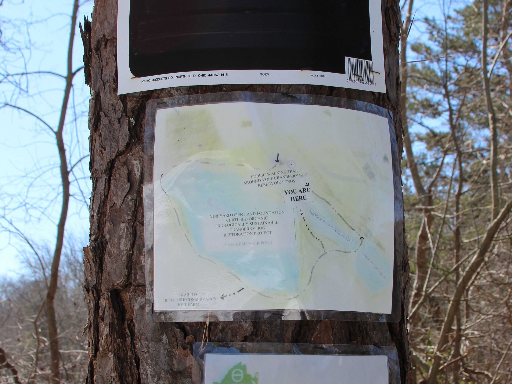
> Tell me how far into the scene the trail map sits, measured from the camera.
Roughly 878 mm.
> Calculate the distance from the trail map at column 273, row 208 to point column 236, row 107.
~117 mm
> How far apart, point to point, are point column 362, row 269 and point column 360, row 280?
My estimate is 12 mm.
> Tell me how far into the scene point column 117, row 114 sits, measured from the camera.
About 938 mm.
